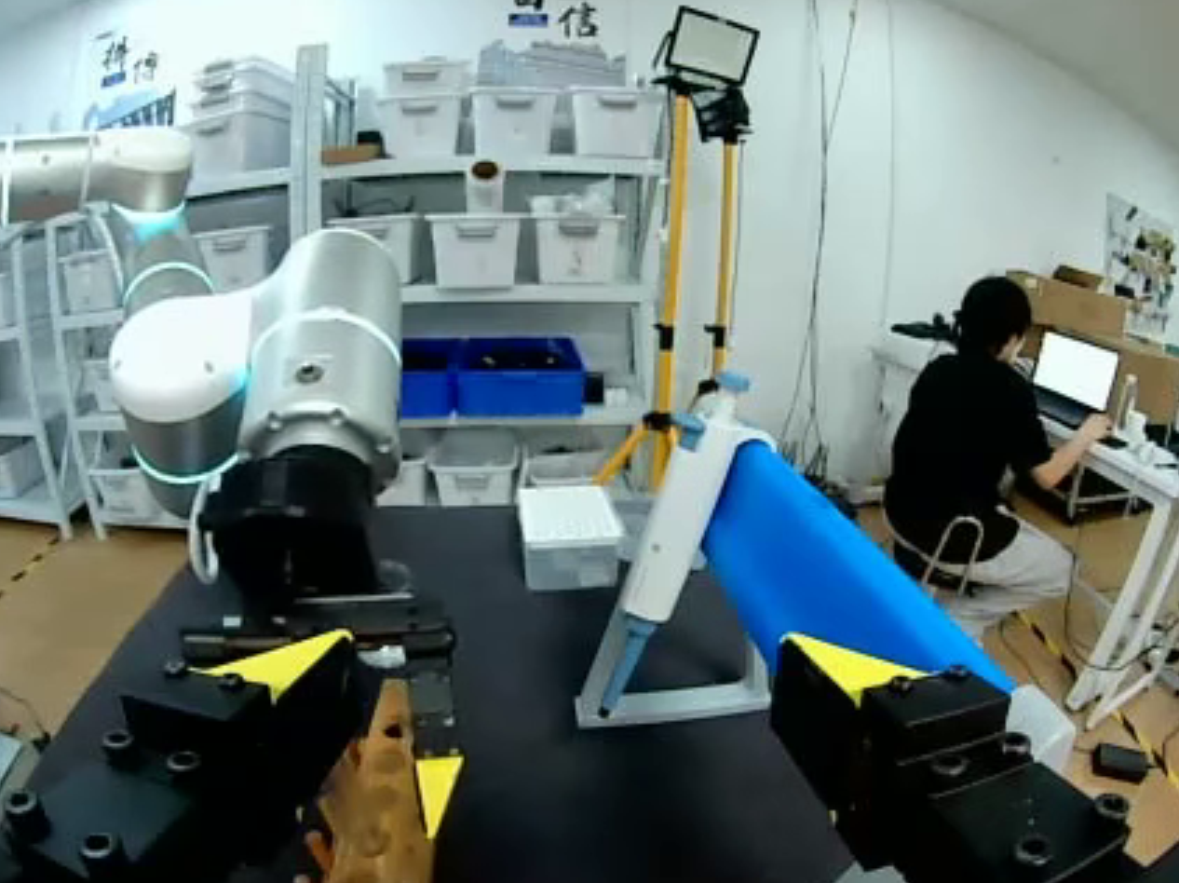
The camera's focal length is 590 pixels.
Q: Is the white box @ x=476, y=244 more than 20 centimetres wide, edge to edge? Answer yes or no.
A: Yes
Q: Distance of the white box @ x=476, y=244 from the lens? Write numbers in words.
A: One hundred seventy centimetres
